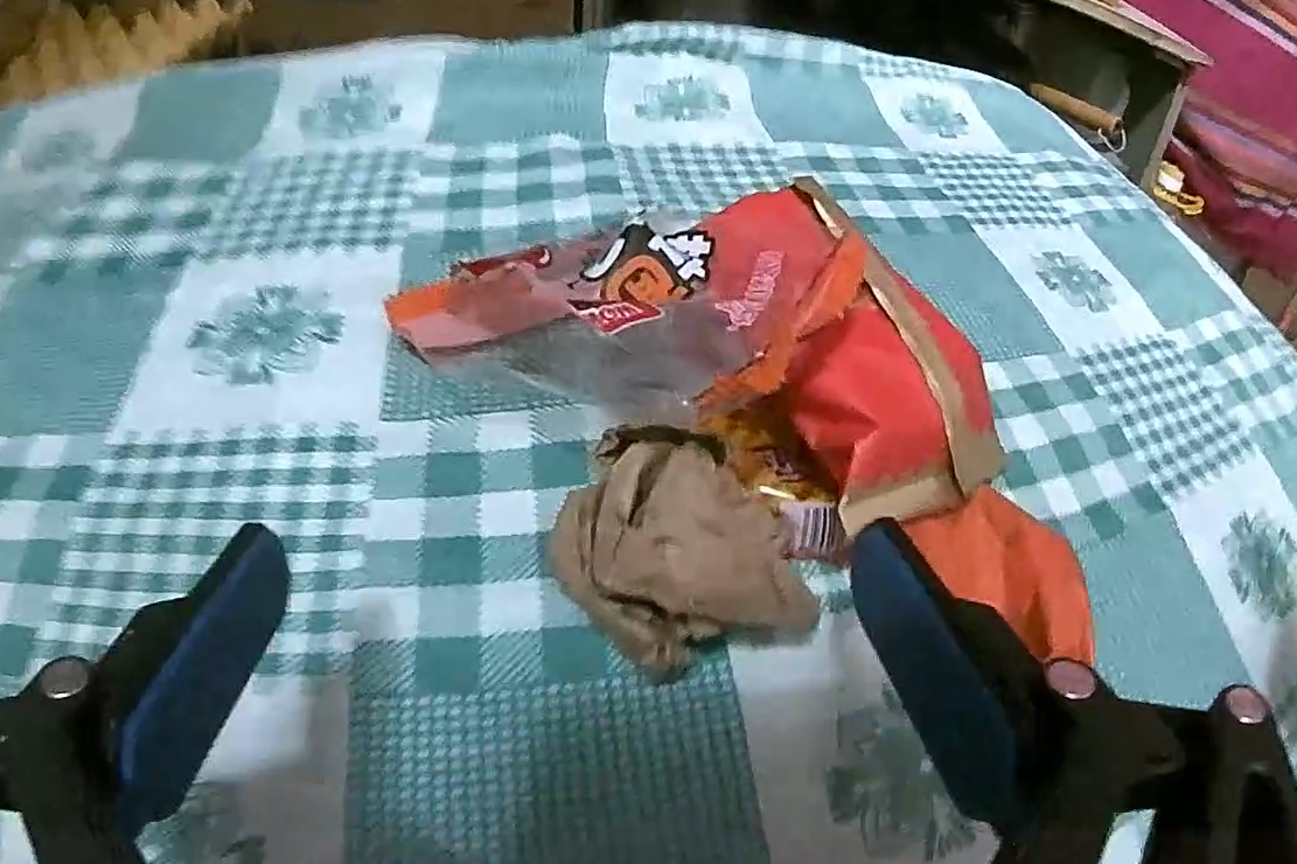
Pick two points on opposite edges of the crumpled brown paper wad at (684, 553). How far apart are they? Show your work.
Physical span ≈ 4.1 cm
Edge pixels: (598, 628), (757, 490)
Span in pixels = √((757 - 598)² + (628 - 490)²) = 211 px
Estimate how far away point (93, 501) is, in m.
0.155
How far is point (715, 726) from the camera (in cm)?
12.9
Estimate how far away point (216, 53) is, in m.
0.591
